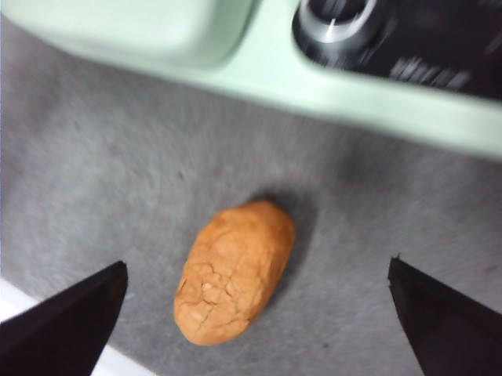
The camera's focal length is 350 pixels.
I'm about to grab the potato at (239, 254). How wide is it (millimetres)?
Close to 50 mm.

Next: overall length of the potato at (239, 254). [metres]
Estimated 0.087 m.

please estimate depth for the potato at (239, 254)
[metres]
0.190 m from the camera.

